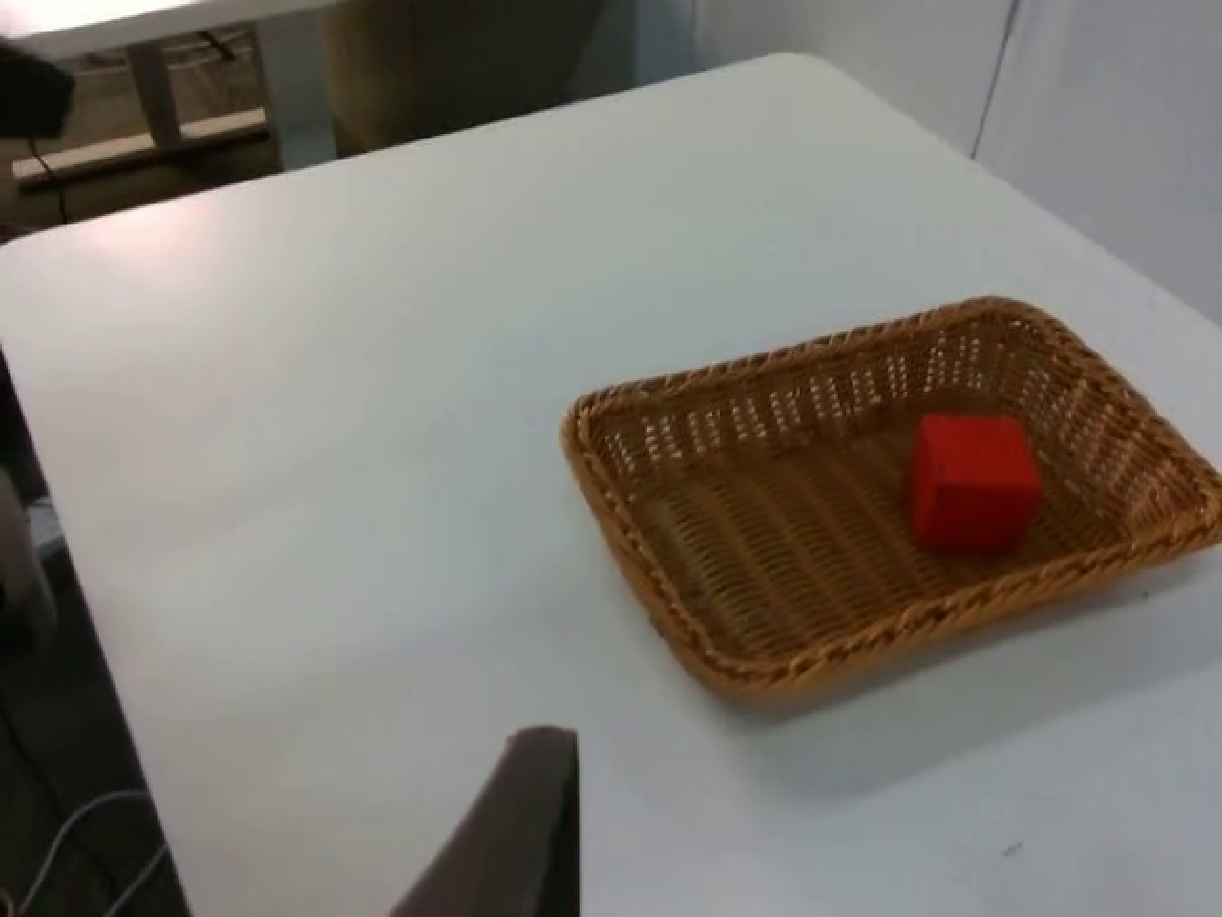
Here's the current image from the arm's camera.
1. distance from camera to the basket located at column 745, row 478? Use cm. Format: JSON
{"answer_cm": 62.9}
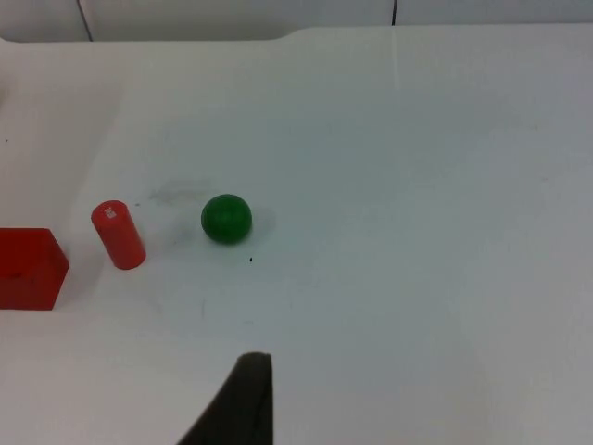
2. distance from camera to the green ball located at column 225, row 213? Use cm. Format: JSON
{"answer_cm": 47.7}
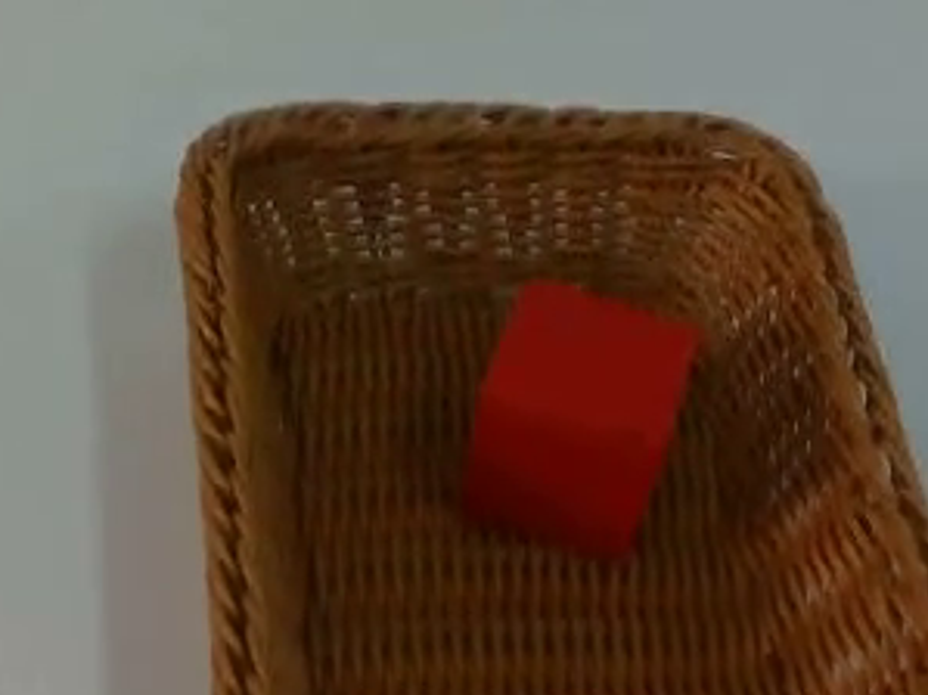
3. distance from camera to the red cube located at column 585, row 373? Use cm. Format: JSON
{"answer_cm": 49.3}
